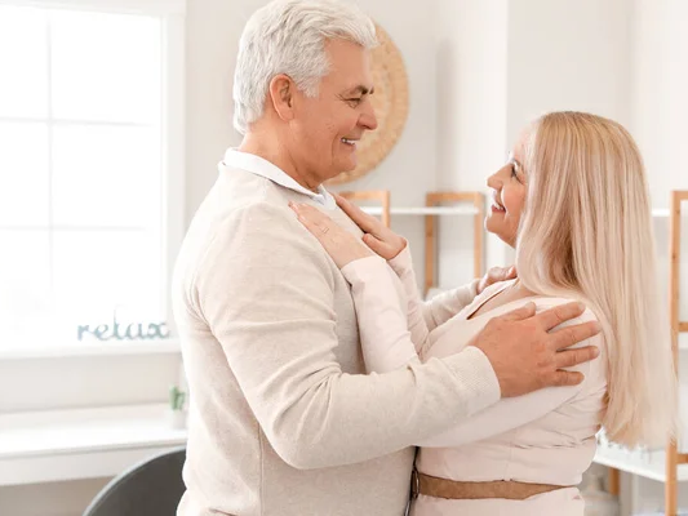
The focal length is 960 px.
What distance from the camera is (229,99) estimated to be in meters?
3.88

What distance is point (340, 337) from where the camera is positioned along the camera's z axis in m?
1.51

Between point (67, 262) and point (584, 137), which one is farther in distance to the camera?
point (67, 262)

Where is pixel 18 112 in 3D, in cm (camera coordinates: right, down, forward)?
(-125, -56, 370)

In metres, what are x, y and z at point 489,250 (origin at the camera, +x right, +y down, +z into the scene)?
(0.56, -0.03, 3.70)

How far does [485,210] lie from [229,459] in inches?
94.3

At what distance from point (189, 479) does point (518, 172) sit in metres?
0.77

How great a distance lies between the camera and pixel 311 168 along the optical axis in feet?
5.28

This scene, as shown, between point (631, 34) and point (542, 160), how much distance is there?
2440 mm

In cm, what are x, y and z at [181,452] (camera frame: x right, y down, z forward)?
(-48, 57, 284)

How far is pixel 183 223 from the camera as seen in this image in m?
3.82

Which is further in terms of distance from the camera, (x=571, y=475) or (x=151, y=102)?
(x=151, y=102)

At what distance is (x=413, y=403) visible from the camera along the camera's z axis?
1341mm

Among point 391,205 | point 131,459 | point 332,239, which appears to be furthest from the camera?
point 391,205

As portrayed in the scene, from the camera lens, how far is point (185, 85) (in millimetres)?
3785

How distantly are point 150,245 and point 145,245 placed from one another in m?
0.02

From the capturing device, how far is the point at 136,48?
3.84 meters

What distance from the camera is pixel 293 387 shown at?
131 centimetres

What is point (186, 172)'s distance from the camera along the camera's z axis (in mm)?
3836

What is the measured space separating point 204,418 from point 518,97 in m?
2.41

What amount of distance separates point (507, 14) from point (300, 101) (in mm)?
2245

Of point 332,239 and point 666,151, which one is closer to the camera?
point 332,239

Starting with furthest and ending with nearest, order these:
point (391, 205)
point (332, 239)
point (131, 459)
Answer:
point (391, 205) > point (131, 459) > point (332, 239)
